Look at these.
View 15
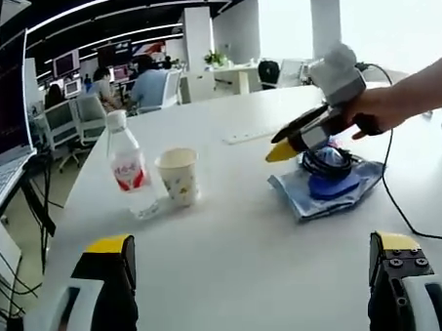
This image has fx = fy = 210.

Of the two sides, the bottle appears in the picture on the left.
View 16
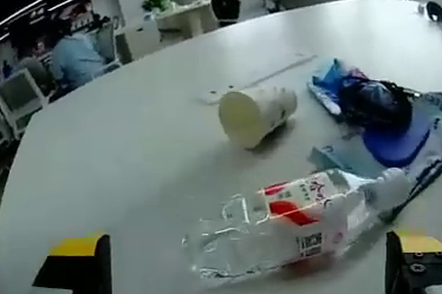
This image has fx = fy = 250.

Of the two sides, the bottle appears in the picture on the right.
